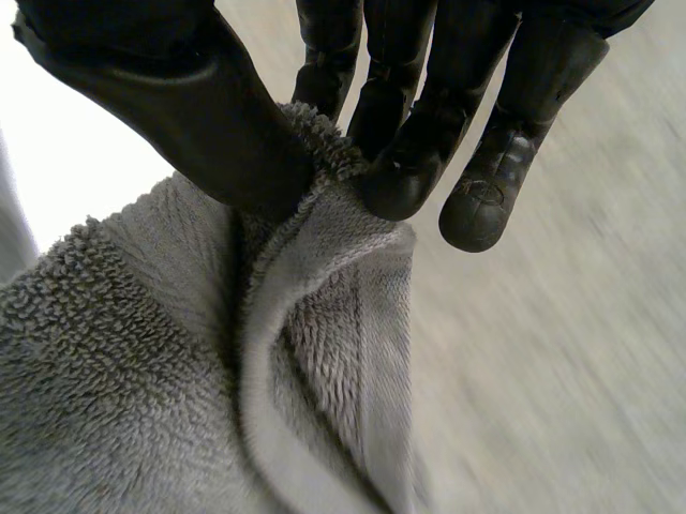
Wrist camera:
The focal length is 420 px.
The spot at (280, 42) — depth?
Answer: Around 0.668 metres.
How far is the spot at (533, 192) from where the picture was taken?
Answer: Around 0.536 metres.
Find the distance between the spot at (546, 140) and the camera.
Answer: Around 0.534 metres.
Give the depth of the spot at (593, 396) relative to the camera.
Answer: Around 0.502 metres.
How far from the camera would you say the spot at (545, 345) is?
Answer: Around 0.522 metres.
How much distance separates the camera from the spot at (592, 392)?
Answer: Around 0.503 metres.
